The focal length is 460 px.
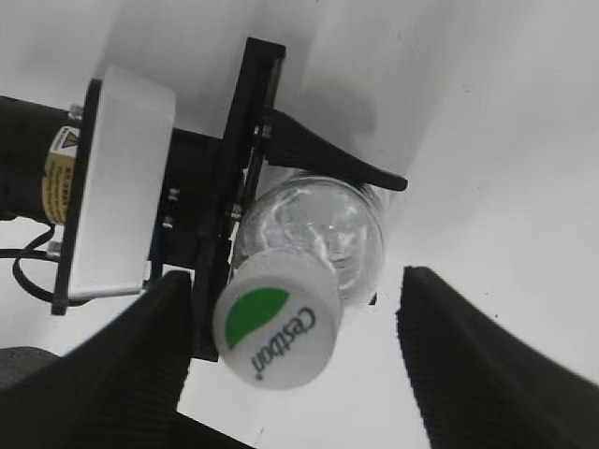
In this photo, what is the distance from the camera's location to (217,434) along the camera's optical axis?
0.33 m

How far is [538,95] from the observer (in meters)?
0.25

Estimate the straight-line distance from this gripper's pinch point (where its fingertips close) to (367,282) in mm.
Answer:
62

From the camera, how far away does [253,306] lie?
109 mm

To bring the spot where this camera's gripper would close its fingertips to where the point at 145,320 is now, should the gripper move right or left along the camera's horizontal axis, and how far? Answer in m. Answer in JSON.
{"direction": "left", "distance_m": 0.030}

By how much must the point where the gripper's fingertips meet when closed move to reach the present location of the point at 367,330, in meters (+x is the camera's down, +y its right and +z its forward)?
(0.053, 0.043, 0.172)

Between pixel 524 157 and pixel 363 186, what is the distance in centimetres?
10.4

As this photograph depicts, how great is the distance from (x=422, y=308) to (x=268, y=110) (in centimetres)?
13.6

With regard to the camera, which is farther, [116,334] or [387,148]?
[387,148]

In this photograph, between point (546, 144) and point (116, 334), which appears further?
point (546, 144)

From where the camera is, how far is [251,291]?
0.360ft

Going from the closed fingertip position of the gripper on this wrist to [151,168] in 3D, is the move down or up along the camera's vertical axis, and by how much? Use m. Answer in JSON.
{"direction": "up", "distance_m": 0.037}

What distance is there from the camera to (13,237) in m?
0.33

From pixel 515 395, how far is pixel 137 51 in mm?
281

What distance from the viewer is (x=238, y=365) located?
0.11m

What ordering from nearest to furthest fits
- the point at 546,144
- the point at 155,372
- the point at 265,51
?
the point at 155,372, the point at 265,51, the point at 546,144

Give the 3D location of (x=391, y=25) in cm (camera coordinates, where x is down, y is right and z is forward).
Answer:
(-10.0, 4.9, 25.3)

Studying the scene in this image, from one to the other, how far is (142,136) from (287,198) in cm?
6.0

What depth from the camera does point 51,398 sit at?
67 millimetres

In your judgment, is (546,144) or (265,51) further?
(546,144)

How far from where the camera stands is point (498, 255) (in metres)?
0.27

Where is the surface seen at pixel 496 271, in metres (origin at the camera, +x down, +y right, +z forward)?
(0.037, 0.113, 0.269)

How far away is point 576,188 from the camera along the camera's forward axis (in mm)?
251

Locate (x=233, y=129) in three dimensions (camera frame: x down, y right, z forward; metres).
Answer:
(-0.035, -0.030, 0.205)

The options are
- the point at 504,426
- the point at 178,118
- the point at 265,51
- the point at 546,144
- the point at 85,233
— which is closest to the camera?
the point at 504,426

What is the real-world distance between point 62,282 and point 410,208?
0.19 metres

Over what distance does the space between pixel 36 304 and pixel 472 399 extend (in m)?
0.35
